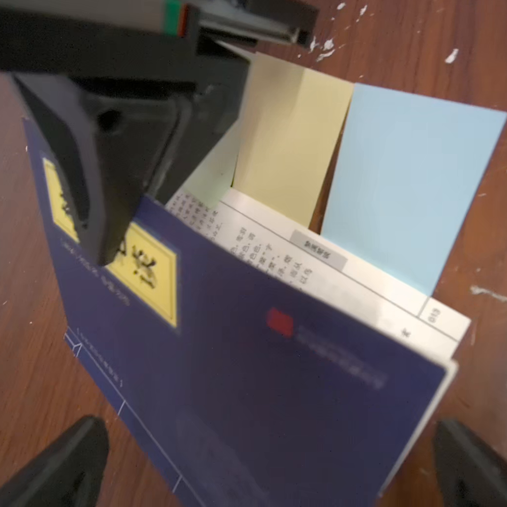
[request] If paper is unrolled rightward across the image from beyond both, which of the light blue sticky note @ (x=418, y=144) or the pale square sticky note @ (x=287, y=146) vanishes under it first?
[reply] the pale square sticky note
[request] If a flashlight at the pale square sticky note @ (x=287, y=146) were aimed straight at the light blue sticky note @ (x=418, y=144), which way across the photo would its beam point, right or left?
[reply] right
